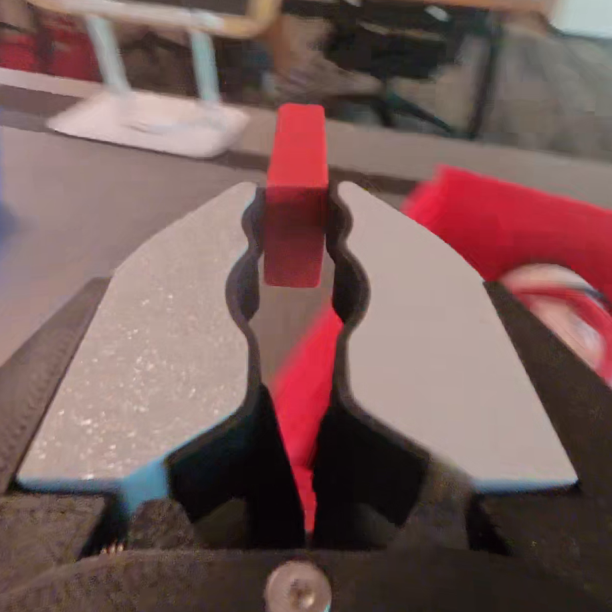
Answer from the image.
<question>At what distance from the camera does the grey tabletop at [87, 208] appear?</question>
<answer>The depth is 547 millimeters.</answer>
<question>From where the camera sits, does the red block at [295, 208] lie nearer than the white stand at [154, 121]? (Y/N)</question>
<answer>Y</answer>
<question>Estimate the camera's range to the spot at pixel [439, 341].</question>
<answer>It's roughly 85 millimeters from the lens.</answer>
